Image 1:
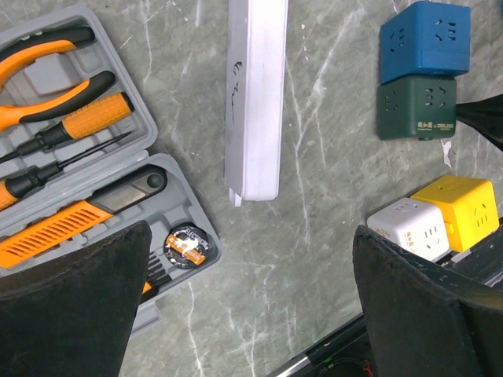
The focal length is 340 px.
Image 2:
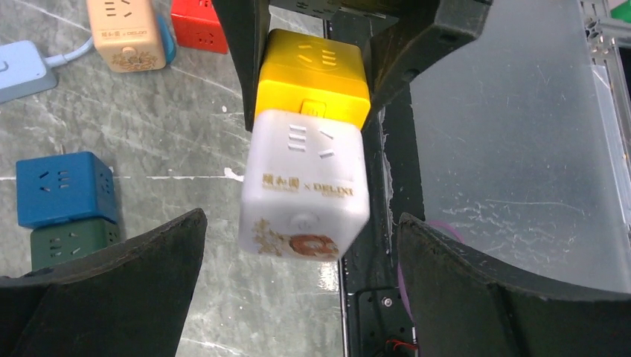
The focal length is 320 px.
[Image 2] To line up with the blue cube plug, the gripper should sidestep left.
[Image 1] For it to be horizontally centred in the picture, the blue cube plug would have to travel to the left.
